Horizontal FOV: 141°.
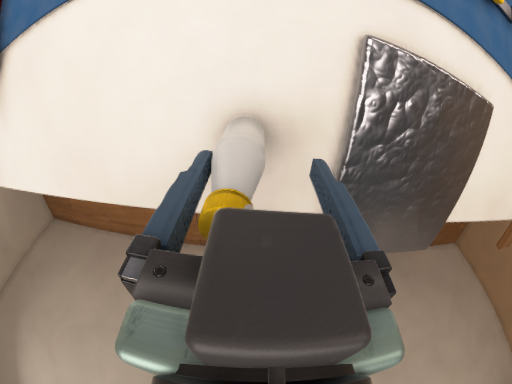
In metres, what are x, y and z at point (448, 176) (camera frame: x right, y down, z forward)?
(0.282, -0.023, 0.211)

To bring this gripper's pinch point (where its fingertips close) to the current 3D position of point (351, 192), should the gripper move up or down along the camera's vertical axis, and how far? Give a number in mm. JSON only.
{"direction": "down", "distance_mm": 24}

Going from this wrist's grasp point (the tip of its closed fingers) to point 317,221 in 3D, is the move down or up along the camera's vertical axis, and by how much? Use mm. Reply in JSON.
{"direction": "down", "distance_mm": 31}

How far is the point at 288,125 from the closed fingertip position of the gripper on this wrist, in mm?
64

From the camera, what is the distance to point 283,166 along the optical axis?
23.0 cm

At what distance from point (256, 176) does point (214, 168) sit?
0.087 ft

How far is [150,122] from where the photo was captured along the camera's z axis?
0.661 ft

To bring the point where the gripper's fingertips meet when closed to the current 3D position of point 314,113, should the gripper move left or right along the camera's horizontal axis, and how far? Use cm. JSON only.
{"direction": "right", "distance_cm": 5.4}

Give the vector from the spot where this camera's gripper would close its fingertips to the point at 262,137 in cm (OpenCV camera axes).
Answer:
(0.0, -2.4, 0.8)

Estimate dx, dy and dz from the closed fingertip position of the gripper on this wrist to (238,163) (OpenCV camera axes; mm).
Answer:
(-15, 7, -47)

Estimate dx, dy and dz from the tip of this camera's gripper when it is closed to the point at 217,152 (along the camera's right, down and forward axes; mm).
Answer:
(-31, -3, -30)

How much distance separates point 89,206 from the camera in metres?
1.260

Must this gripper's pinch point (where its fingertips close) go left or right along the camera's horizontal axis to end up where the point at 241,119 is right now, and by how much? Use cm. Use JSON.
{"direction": "left", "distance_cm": 1.9}

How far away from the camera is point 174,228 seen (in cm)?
8.8

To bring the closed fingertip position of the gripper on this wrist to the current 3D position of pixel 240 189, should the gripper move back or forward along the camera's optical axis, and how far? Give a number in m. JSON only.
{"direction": "back", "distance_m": 0.060}

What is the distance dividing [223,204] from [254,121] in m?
0.126

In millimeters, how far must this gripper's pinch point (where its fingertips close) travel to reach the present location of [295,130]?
67

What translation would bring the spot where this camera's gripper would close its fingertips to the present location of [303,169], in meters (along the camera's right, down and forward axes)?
(0.049, -0.002, 0.065)

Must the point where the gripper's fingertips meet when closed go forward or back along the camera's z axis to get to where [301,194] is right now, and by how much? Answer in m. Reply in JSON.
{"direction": "forward", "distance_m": 0.084}

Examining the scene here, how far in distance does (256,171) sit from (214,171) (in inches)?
1.02
